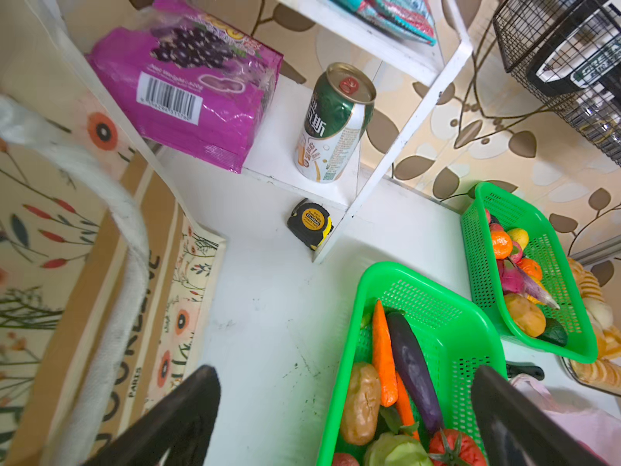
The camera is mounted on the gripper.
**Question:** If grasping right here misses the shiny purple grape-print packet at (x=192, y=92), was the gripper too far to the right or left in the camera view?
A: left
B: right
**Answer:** B

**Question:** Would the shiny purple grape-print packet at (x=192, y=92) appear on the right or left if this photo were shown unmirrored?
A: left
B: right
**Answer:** A

